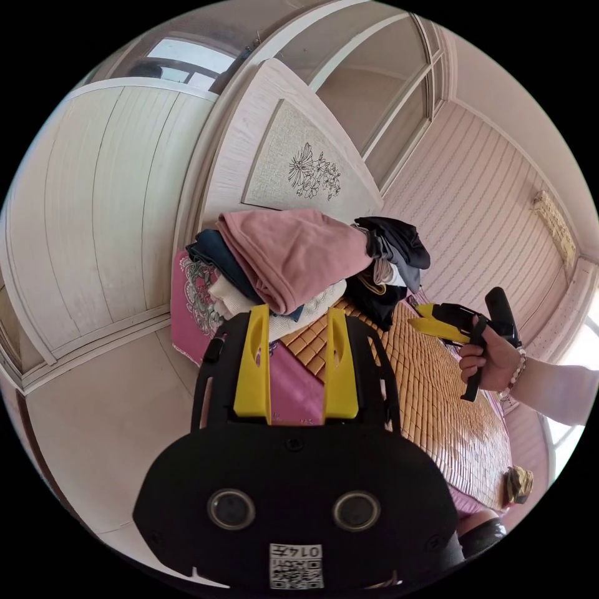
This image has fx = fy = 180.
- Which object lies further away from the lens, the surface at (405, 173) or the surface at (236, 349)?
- The surface at (405, 173)
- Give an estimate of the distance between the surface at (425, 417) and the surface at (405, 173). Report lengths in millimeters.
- 1731 mm
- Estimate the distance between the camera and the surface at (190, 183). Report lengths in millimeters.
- 348 mm
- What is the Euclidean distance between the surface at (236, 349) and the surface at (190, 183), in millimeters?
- 513 mm
